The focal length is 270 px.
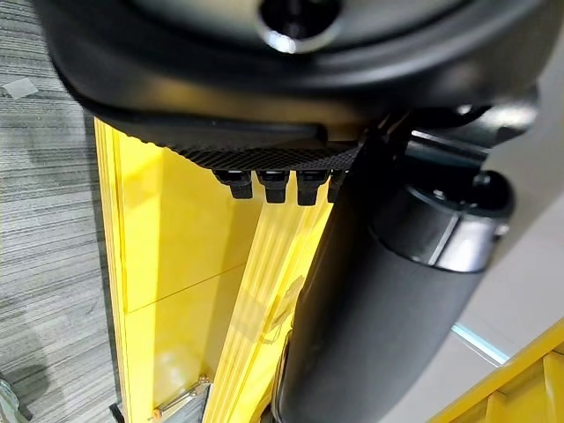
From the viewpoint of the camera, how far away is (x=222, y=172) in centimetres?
11.9

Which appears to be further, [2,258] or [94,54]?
[2,258]

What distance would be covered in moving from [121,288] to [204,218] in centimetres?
24.6

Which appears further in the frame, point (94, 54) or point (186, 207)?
point (186, 207)

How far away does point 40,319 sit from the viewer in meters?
0.714

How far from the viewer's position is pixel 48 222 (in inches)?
24.03

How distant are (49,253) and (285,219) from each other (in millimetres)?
712

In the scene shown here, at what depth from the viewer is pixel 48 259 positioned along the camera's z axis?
65.0 cm

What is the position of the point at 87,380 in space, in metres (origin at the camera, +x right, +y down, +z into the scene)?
(-0.733, 0.552, 0.939)

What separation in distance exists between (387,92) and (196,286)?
843 millimetres

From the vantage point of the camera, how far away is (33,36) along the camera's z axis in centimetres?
43.9

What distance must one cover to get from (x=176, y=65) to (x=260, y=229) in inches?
9.29

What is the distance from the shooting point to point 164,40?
0.134 feet

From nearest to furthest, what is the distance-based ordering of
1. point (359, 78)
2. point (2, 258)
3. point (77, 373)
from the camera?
point (359, 78), point (2, 258), point (77, 373)

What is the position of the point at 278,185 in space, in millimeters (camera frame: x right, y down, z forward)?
(-10, -21, 147)

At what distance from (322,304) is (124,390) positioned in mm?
1097

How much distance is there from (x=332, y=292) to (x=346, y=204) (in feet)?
0.070

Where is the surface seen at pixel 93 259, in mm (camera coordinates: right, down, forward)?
(-549, 98, 727)

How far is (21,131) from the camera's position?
494 mm

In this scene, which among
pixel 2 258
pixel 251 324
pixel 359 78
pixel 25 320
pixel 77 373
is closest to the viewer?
pixel 359 78

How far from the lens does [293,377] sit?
85 millimetres

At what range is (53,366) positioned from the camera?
81.2 cm

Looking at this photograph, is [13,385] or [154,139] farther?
[13,385]
